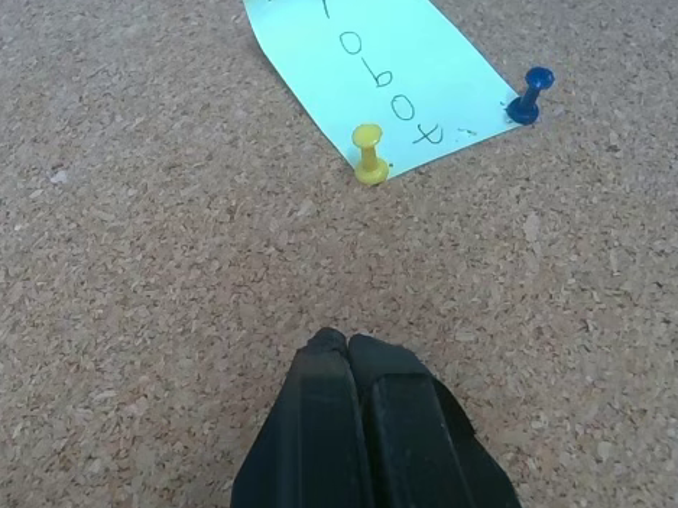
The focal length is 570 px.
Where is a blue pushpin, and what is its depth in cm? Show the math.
Position in the image: (531, 96)
Edges: (517, 121), (547, 69)
Apparent size = sqrt((547 - 517)**2 + (121 - 69)**2) = 60 px
True size ~ 1.4 cm
Distance = focal length * true size / apparent size = 570 * 1.4 / 60 = 13.3 cm
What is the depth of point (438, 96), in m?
0.150
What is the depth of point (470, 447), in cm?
7.1
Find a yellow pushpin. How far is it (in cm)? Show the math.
Position in the image: (369, 154)
Edges: (368, 123), (373, 184)
Apparent size = sqrt((373 - 368)**2 + (184 - 123)**2) = 61 px
True size ~ 1.4 cm
Distance = focal length * true size / apparent size = 570 * 1.4 / 61 = 13.1 cm
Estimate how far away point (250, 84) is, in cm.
15.7
